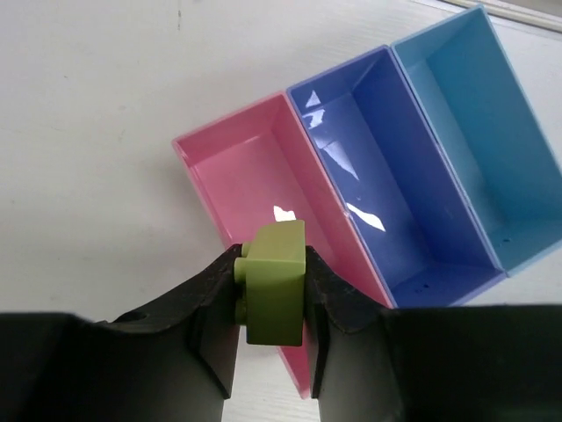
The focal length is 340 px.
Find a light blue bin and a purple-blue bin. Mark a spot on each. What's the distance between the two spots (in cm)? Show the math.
Light blue bin: at (463, 83), depth ≈ 26.5 cm
Purple-blue bin: at (357, 110), depth ≈ 28.0 cm
Difference in the image plane ≈ 8.1 cm
Depth difference = 28.0 - 26.5 = 1.5 cm
Distance = sqrt(difference in the image plane^2 + depth difference^2) = sqrt(8.1^2 + 1.5^2) = 8.2 cm
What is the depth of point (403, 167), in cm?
26.1
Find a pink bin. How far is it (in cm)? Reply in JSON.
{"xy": [256, 173], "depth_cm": 26.7}
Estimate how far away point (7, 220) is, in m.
0.248
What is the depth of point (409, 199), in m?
0.274
